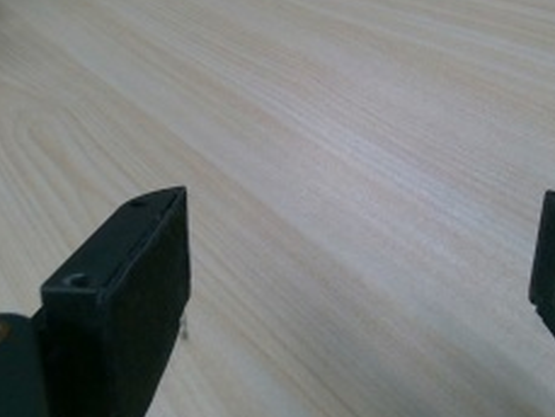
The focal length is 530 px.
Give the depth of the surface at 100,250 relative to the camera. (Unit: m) 0.076 meters
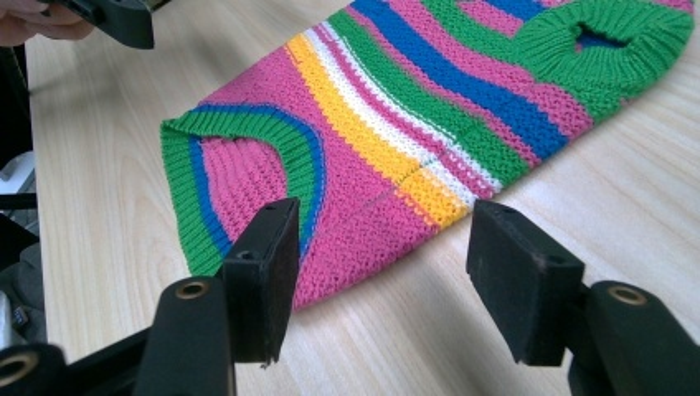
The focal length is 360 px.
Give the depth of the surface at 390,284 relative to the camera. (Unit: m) 0.145 meters
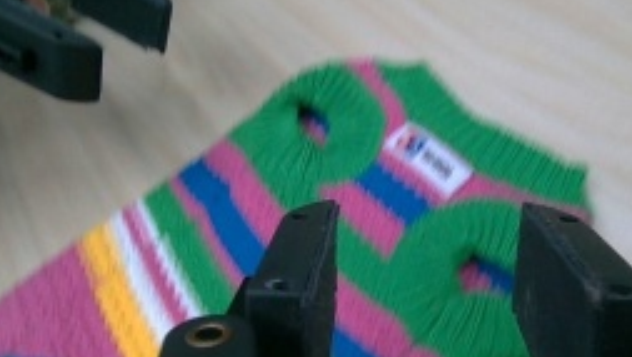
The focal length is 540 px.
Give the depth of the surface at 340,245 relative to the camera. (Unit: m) 0.208 meters
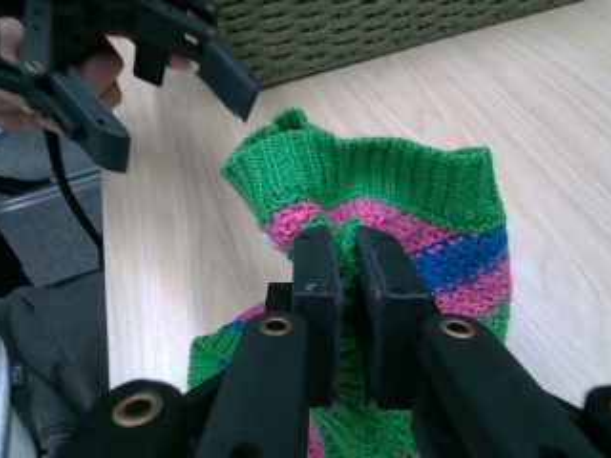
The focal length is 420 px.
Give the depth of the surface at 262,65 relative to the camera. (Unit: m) 0.344 meters
